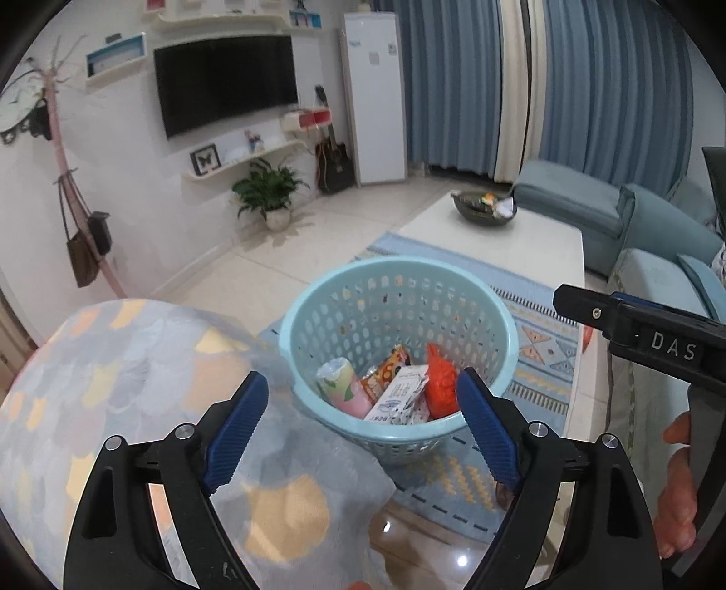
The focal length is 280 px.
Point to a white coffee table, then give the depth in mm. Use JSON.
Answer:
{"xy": [536, 245], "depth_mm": 867}

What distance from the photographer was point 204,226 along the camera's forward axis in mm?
1608

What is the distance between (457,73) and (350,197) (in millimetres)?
1568

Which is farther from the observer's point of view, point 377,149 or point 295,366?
point 377,149

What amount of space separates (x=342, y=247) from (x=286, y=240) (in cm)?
42.5

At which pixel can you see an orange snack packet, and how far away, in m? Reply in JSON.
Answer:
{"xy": [385, 374], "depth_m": 0.432}

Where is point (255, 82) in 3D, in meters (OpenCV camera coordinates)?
(-0.738, -1.484, 1.363)

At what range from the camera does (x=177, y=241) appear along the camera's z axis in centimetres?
147.4

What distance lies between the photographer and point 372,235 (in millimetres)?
1792

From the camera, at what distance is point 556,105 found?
4.860 ft

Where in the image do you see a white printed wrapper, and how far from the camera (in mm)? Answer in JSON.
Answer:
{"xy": [399, 401], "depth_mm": 337}

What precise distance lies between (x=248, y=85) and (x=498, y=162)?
214.2cm

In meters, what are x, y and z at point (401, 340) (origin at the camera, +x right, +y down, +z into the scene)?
(0.066, 0.069, 0.479)

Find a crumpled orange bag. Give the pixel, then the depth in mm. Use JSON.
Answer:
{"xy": [439, 381], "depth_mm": 330}

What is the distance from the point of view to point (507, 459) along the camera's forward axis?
2.46 inches

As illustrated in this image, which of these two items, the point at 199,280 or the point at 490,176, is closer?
the point at 199,280

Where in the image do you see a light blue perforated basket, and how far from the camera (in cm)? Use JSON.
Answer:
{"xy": [510, 340], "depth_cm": 27.2}

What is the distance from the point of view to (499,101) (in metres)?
1.732

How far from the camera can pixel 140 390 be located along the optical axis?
16.2 centimetres

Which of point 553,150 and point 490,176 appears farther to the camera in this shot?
point 490,176

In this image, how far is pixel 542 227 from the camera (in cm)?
96.5

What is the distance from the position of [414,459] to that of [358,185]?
2504 mm

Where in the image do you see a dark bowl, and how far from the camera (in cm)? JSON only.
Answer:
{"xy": [485, 208], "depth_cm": 95.3}
